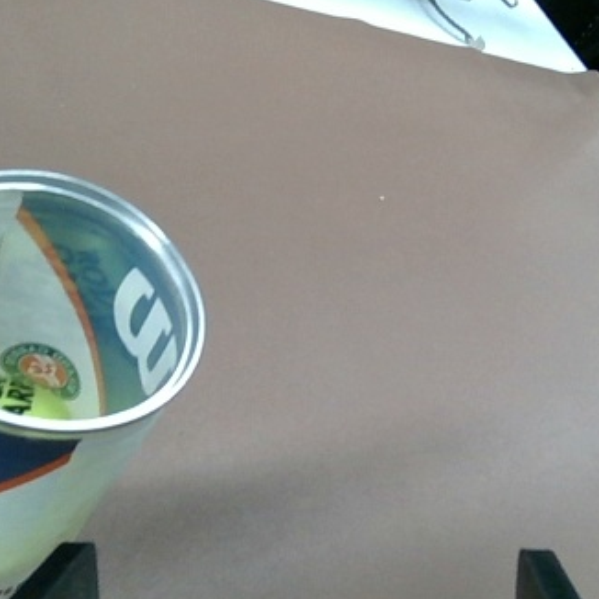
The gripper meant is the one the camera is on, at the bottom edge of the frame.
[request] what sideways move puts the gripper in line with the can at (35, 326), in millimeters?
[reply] 90 millimeters left or so.
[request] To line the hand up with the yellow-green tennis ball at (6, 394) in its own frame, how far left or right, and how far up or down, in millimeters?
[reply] You'd move 102 millimeters left and 32 millimeters up.
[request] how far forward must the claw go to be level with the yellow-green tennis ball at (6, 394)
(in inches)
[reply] Estimated 2.7 inches.
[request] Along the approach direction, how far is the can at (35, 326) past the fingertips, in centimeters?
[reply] Around 6.4 centimeters forward.
